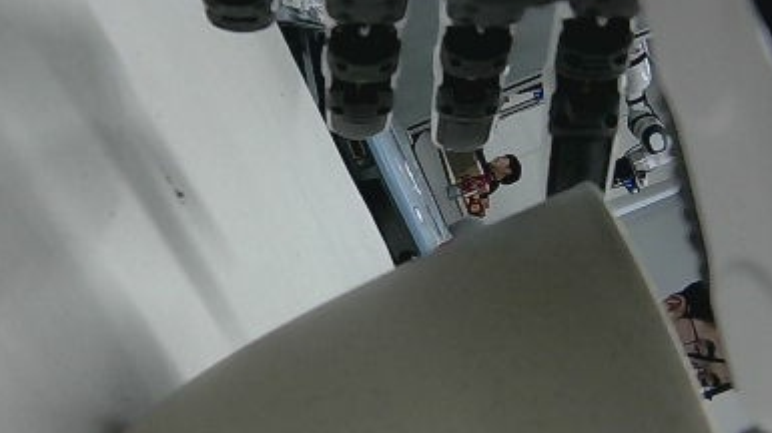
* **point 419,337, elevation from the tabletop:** 3 inches.
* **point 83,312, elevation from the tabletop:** 0 inches.
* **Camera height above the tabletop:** 4 inches.
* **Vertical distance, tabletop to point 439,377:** 3 inches.
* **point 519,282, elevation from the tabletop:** 3 inches.
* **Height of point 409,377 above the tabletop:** 3 inches.
